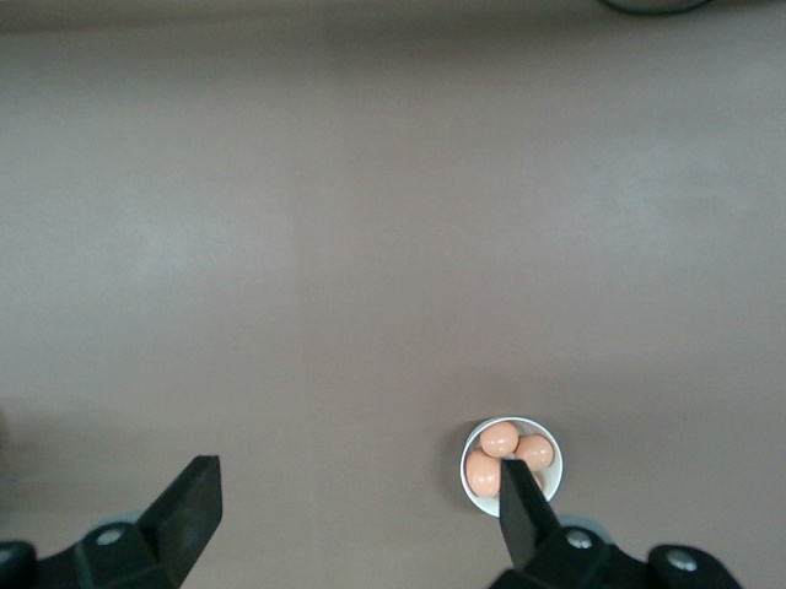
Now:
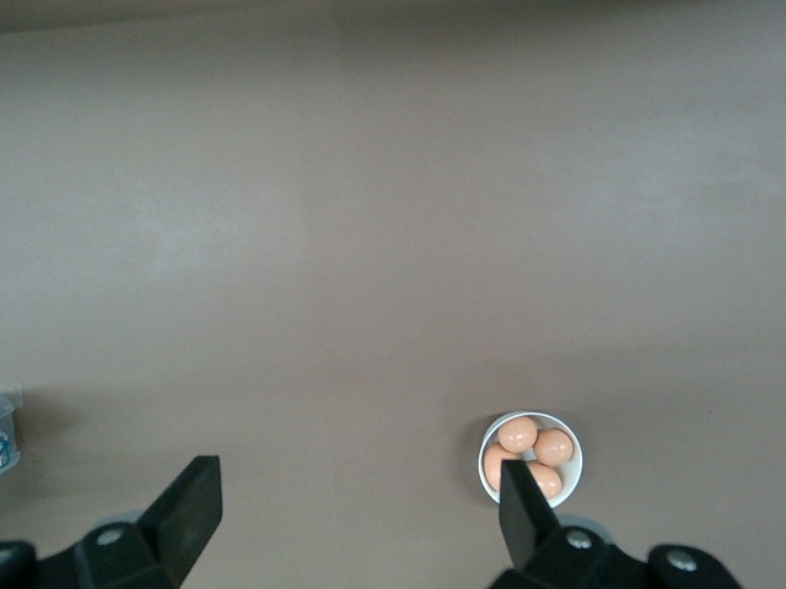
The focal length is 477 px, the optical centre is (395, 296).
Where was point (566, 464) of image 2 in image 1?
[547, 469]
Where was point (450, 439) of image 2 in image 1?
[432, 445]
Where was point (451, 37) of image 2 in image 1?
[438, 52]
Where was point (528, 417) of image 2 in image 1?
[510, 423]
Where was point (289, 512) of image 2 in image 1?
[270, 518]
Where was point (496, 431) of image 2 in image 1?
[478, 436]
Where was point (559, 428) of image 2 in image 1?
[540, 434]
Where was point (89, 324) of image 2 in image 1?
[70, 326]
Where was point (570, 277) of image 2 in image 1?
[551, 286]
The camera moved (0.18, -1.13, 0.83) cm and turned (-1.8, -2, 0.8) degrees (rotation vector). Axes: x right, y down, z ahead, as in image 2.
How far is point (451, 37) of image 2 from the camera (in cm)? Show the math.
Match in image 1: (438, 52)
Lens distortion: small
With the camera's turn undone = (438, 52) rotated by (1.8, 2, -0.8) degrees = (452, 31)
Disparity in y = 31 − 37 = -6 px, too small to triangulate
Depth ≈ 54.9 cm
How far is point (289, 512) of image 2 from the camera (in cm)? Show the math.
Match in image 1: (270, 518)
Lens distortion: small
With the camera's turn undone = (270, 518) rotated by (1.8, 2, -0.8) degrees = (292, 500)
Disparity in y = 500 − 512 = -12 px
Pixels from centre = 500 − 296 = 204 px
Depth = (focal length × move down − pixels from centre × move ahead) ÷ disparity = (477 × (-1.13) − 204 × 0.83) ÷ (-12) = (-539.01 − 169.32) ÷ (-12) = -708.33 ÷ (-12) = 59.0 cm
